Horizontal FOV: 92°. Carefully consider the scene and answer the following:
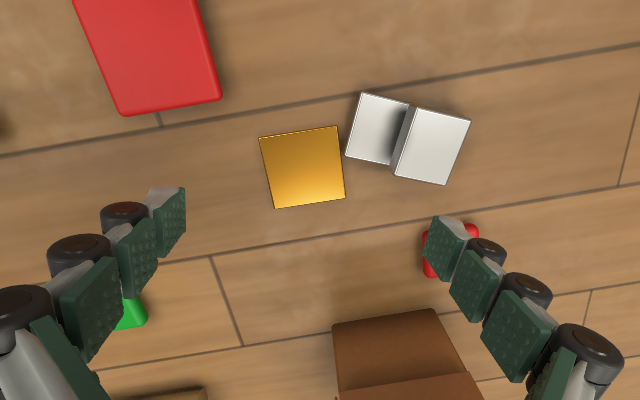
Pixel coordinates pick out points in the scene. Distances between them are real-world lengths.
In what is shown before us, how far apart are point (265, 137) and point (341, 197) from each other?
9.5cm

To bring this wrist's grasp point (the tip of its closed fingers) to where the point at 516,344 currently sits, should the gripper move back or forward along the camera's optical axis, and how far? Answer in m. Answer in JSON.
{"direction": "back", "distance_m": 0.055}

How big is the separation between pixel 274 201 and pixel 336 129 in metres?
0.094

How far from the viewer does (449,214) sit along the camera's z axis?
33.3 centimetres

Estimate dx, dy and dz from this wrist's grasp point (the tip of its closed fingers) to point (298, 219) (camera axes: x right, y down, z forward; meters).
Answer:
(-0.019, 0.010, 0.177)

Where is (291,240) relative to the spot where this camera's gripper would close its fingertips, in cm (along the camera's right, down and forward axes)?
(-2.7, 3.3, 18.7)

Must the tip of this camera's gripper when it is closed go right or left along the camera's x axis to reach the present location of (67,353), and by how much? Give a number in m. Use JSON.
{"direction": "left", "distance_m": 0.045}

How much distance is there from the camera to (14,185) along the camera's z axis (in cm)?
29.6

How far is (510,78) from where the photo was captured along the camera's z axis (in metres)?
0.280

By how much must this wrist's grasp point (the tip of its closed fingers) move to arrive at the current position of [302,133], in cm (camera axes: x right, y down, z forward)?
(-1.2, -7.2, 13.7)

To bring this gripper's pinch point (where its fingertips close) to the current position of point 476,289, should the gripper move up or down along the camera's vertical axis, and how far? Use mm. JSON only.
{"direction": "down", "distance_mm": 23}

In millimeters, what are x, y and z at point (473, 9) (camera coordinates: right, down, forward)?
(127, -157, 256)

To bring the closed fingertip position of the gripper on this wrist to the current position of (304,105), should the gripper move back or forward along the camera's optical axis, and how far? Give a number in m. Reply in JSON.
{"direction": "forward", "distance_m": 0.131}

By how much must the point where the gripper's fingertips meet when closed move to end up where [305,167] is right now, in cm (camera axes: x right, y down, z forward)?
(-1.0, -4.2, 15.0)

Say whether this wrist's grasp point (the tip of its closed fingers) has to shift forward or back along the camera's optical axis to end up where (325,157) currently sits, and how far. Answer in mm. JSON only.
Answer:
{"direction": "forward", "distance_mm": 147}

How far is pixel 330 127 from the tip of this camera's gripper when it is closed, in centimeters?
15.7

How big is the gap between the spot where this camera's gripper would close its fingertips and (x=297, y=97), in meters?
0.164

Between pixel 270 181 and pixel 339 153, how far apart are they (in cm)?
7.2

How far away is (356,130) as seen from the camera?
0.907 feet

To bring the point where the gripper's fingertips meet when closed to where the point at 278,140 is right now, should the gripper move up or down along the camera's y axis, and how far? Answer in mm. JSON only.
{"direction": "up", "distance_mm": 66}
